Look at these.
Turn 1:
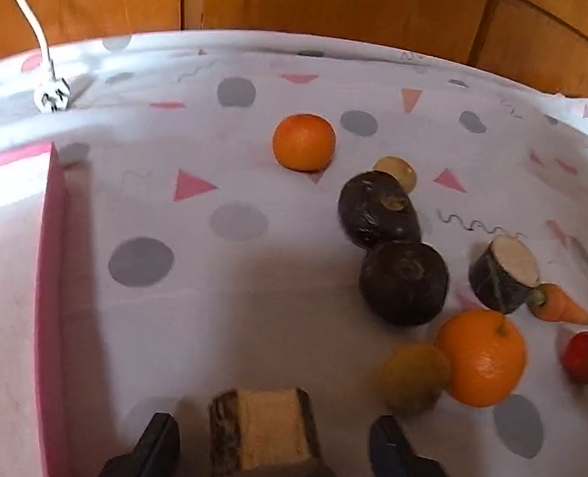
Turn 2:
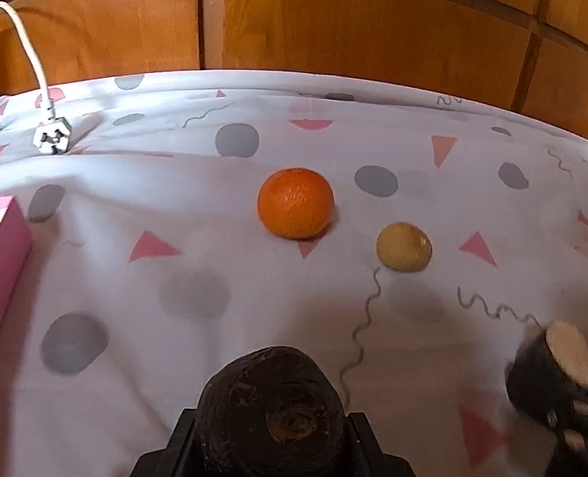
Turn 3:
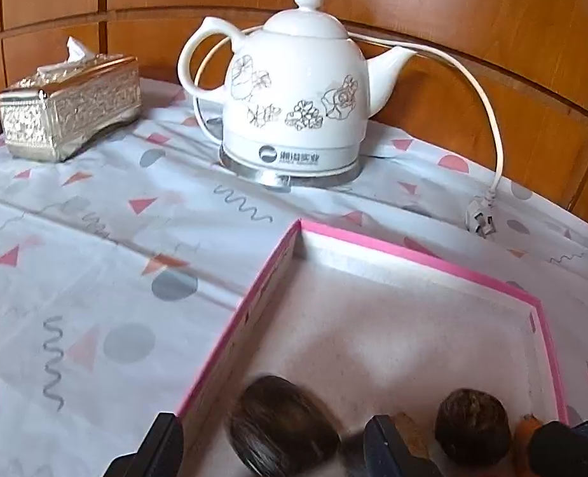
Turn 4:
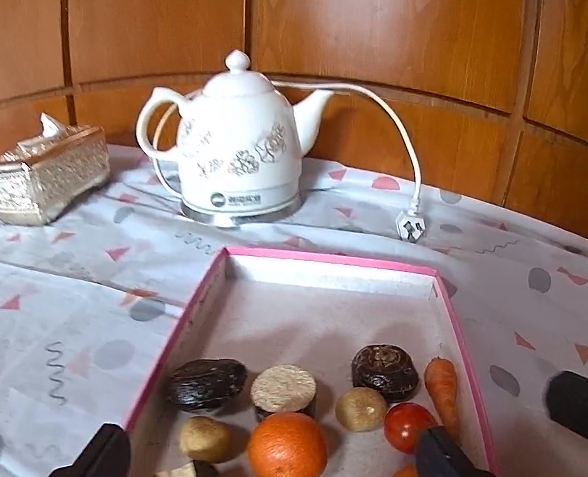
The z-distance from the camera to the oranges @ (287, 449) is 15.6 centimeters.
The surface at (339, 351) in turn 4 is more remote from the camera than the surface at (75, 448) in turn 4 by 8.8 centimeters.
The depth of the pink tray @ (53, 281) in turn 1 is 14.1 centimeters.
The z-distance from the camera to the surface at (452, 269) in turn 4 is 36.9 centimeters.
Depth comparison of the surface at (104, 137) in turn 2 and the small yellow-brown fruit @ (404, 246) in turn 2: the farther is the surface at (104, 137) in turn 2.
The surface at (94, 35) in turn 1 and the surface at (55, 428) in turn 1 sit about 42.9 centimeters from each other.
